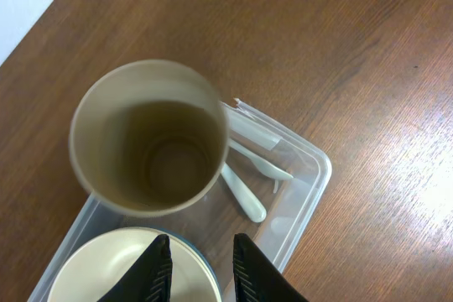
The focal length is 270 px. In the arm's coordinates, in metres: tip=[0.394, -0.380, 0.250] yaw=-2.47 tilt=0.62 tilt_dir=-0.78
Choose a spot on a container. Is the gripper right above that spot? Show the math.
Container: pixel (208, 223)
Where the gripper would land: (220, 211)
Error right in the picture: about -0.014 m
Error up in the picture: about -0.017 m
Picture right, in the arm's axes = (cos(yaw), sin(yaw)) = (cos(-2.47), sin(-2.47)) = (-0.783, -0.622)
Picture up, in the arm's axes = (-sin(yaw), cos(yaw)) = (0.622, -0.783)
Move = error right * picture right + error up * picture up = -0.014 * (-0.783, -0.622) + (-0.017) * (0.622, -0.783) = (0.000, 0.022) m
Goal = tip + move = (0.394, -0.380) + (0.000, 0.022) = (0.394, -0.358) m
Distance to move = sqrt(0.000^2 + 0.022^2) = 0.022 m
Lined up (within 0.02 m)? 0.022 >= 0.02, so no
